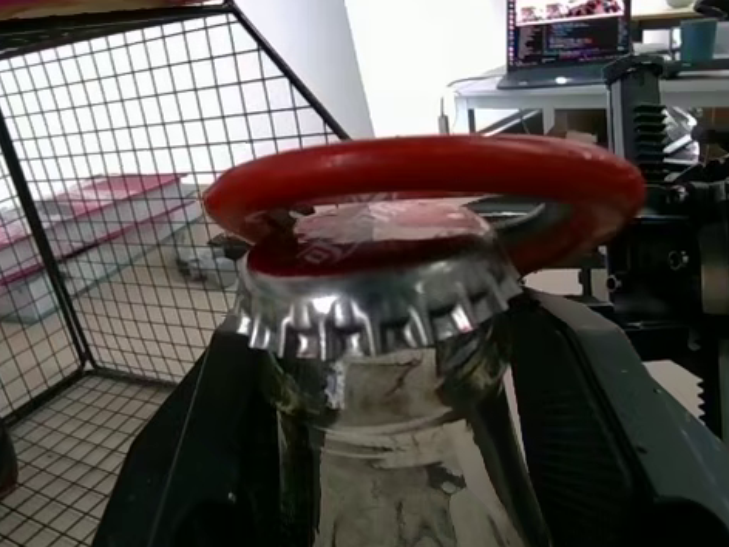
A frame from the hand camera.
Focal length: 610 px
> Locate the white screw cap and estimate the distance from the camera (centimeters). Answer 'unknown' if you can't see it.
unknown
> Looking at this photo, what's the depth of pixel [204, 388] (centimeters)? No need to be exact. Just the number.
7
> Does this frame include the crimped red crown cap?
yes
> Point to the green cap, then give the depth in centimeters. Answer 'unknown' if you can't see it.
unknown
